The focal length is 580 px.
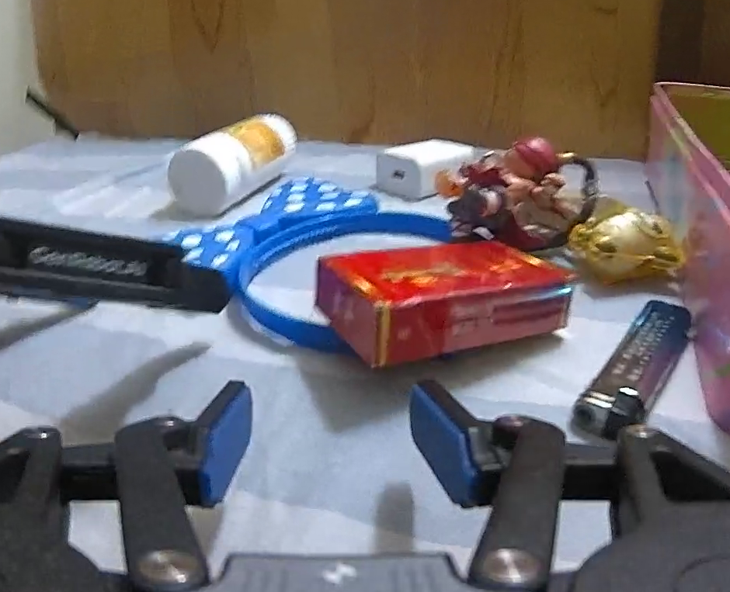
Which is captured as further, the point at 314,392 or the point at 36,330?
the point at 36,330

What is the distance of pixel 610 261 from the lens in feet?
0.799

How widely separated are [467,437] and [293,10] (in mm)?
497

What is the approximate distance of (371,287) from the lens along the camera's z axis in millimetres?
174

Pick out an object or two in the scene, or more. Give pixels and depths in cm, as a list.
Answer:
- figurine keychain [526,192]: 26.0 cm
- red box [441,301]: 17.2 cm
- lighter [635,363]: 18.5 cm

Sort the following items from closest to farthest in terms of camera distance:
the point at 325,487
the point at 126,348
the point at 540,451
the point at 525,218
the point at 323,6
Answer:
the point at 540,451 → the point at 325,487 → the point at 126,348 → the point at 525,218 → the point at 323,6

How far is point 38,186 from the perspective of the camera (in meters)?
0.470

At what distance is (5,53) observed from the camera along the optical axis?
0.621 metres

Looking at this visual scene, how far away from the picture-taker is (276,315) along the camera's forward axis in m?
0.227

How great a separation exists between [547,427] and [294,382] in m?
0.121

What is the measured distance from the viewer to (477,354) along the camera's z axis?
0.210 metres

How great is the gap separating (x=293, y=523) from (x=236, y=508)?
1.7cm

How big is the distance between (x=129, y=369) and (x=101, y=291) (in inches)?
2.21

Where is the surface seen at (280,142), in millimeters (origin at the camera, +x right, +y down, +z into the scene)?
(-62, -113, 409)

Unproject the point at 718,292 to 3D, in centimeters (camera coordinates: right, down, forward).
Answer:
(12.5, 0.1, 17.5)

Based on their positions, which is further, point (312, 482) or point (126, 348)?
point (126, 348)

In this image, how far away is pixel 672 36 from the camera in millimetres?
406

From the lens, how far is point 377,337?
163 millimetres
